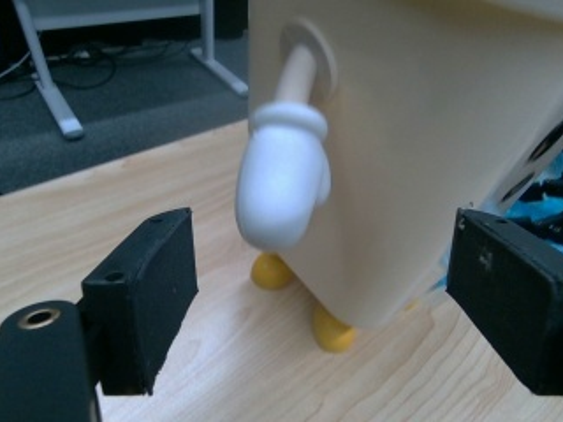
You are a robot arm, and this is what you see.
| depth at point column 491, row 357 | 32 cm |
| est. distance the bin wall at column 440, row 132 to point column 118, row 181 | 35 cm |
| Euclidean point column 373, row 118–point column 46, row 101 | 172 cm |
